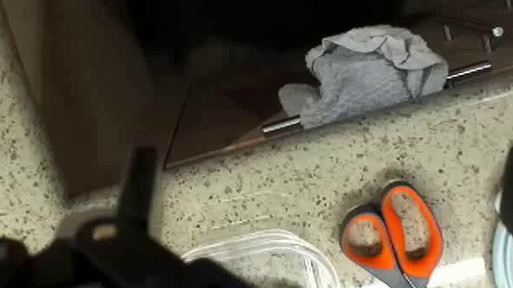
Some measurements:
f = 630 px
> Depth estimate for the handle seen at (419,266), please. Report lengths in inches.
about 18.3 in
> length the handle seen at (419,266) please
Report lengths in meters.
about 0.075 m
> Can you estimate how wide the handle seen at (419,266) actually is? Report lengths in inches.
about 1.4 in
